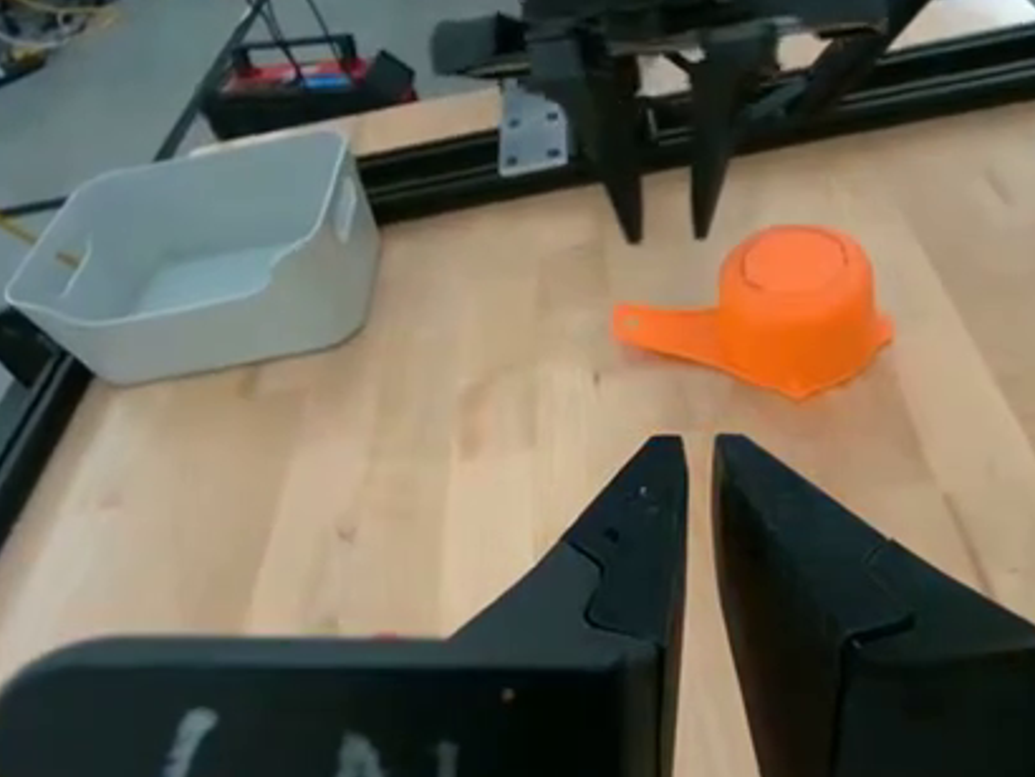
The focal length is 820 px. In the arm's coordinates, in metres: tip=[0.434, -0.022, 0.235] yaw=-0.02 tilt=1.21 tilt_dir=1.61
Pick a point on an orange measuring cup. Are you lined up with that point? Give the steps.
Orange measuring cup: pixel (796, 331)
Where the gripper would land if it went straight down: below the picture
Gap right in the picture ≈ 0.042 m
Gap up in the picture ≈ 0.235 m
Picture right, in the arm's axes = (cos(yaw), sin(yaw)) = (cos(-0.02), sin(-0.02)) = (1.000, -0.020)
Picture up, in the arm's axes = (-sin(yaw), cos(yaw)) = (0.020, 1.000)
Move = gap right * picture right + gap up * picture up = 0.042 * (1.000, -0.020) + 0.235 * (0.020, 1.000) = (0.047, 0.234) m
New position = tip + move = (0.434, -0.022) + (0.047, 0.234) = (0.481, 0.212) m
Distance to move = sqrt(0.047^2 + 0.234^2) = 0.239 m
Lined up (within 0.02 m)? 0.239 >= 0.02, so no
